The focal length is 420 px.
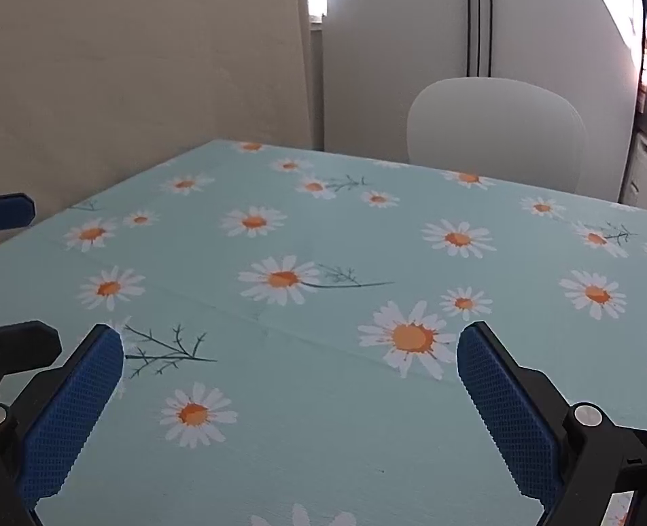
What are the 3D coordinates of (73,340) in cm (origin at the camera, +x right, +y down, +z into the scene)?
(-16.3, 5.6, 23.9)

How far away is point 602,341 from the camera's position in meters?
0.234

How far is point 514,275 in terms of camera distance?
0.305 meters

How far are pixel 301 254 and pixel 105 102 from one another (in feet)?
1.029

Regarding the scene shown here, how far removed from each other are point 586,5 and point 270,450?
1238 millimetres

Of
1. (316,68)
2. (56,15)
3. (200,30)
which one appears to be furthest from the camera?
(316,68)

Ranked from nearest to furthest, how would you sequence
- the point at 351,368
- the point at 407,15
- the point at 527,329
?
the point at 351,368 < the point at 527,329 < the point at 407,15

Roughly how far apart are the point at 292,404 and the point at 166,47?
0.493 meters

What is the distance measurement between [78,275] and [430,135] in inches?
28.97

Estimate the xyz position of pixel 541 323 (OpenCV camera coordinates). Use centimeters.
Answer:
(14.9, 4.5, 25.5)

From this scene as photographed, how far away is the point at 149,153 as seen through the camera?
0.516 meters

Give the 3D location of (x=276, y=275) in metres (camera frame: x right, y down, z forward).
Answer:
(-0.034, 0.009, 0.310)

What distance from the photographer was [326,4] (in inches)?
44.07

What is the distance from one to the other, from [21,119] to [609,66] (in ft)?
4.272

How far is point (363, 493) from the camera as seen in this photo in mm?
166

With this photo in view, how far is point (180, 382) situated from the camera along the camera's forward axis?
0.722ft

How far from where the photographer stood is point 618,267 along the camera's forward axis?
0.998ft

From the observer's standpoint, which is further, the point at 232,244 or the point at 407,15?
the point at 407,15

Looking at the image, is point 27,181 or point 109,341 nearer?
point 109,341

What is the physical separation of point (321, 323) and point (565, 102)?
756 mm

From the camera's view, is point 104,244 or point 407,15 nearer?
point 104,244

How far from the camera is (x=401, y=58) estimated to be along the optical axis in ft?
3.668

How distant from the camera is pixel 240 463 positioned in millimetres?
178
